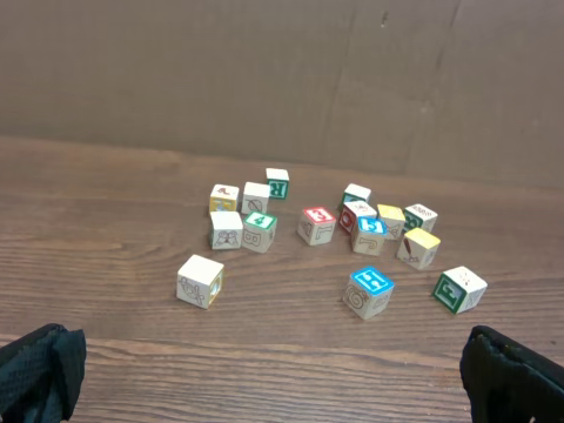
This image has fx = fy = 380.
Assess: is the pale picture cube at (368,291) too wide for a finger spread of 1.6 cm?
yes
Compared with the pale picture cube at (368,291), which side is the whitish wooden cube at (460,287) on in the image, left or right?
right
